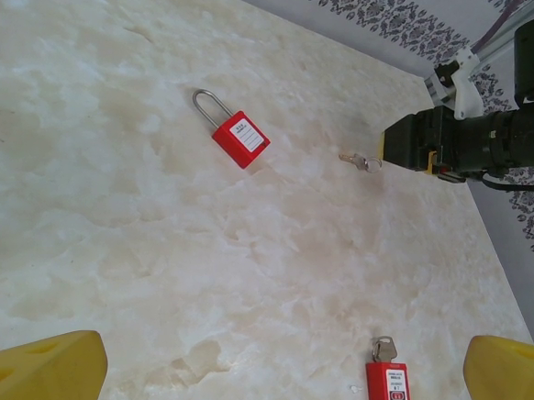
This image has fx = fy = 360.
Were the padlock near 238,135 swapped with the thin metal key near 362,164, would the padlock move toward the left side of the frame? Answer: no
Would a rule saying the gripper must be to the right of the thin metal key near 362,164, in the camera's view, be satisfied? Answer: no
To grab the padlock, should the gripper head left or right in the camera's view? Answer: left
